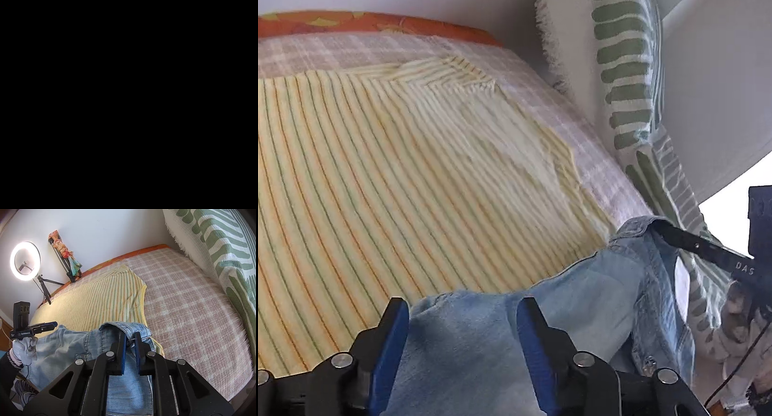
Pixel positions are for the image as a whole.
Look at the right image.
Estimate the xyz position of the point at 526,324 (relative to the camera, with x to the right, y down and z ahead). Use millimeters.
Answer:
(5, 43, 103)

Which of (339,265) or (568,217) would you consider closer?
(339,265)

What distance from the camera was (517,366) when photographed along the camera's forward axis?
149 mm

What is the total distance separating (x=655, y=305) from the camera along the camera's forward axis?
23.3 centimetres

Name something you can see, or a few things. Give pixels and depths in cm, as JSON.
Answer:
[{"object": "yellow striped sheet", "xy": [280, 209], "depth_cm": 12.7}]

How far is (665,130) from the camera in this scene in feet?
3.071

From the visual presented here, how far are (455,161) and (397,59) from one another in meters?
0.160

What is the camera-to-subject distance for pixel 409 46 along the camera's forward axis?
317mm

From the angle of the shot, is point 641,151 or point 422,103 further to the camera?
point 641,151

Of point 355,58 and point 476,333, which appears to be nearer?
point 476,333

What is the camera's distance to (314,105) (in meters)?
0.178

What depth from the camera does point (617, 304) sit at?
205mm

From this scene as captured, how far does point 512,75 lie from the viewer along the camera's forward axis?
45.1 cm

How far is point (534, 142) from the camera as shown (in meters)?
0.342

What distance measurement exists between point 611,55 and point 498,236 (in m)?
0.487

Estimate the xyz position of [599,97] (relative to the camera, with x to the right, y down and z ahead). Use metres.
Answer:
(0.178, -0.224, 0.549)

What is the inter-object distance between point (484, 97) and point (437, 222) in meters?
0.199

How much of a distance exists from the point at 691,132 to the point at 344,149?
133.0cm
